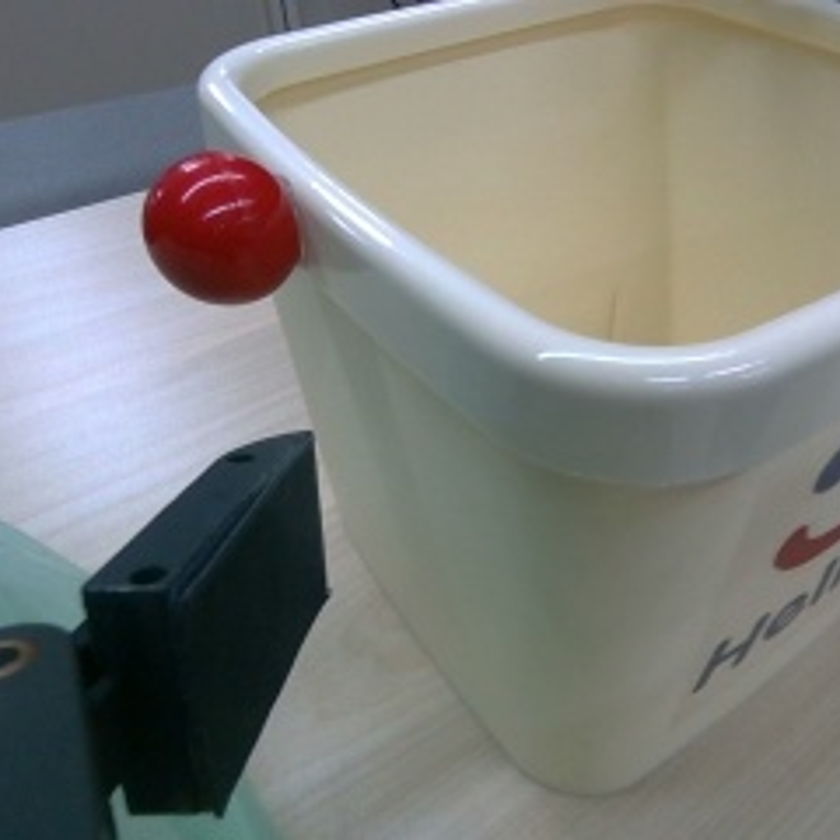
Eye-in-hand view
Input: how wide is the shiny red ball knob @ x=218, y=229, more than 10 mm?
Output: yes
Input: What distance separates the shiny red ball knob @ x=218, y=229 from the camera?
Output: 123 mm
